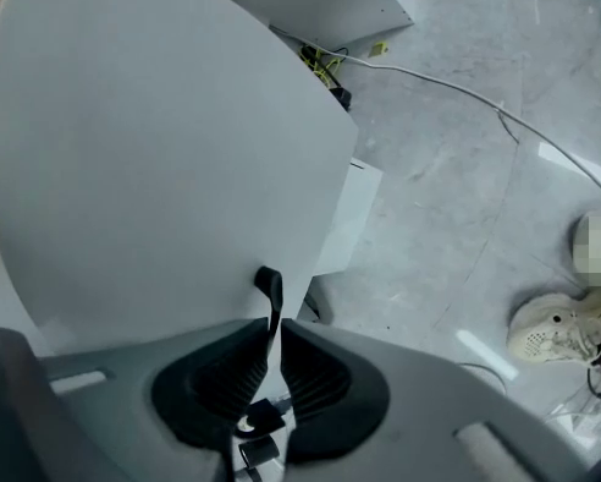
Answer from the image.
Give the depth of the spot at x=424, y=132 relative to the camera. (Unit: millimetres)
The depth is 422 millimetres.

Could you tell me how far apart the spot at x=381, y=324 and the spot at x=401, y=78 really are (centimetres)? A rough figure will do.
It's about 76 centimetres.

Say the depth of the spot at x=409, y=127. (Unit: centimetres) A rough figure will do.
Looks like 45 centimetres.

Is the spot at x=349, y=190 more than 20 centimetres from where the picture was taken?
Yes.

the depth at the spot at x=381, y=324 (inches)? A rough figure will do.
Around 22 inches.

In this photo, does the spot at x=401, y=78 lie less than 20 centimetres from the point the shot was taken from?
No.

